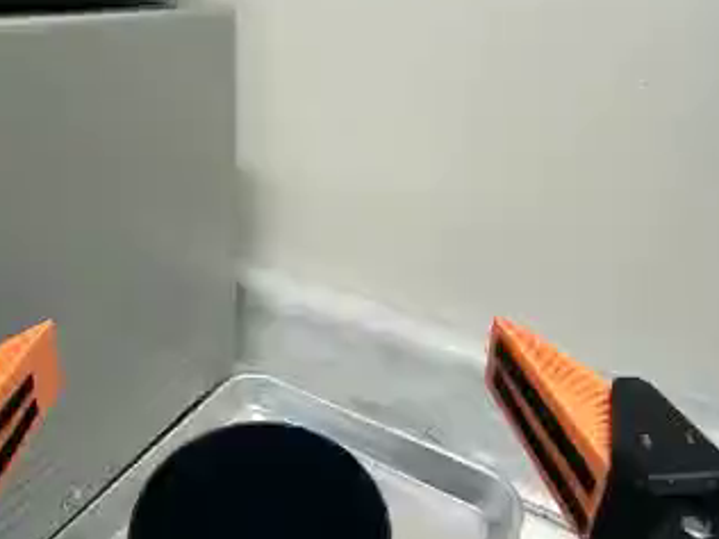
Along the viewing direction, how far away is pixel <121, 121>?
About 11 inches
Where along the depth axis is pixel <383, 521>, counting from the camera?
About 8 inches
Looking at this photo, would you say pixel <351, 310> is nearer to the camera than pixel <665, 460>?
Nope
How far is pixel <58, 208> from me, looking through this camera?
About 10 inches
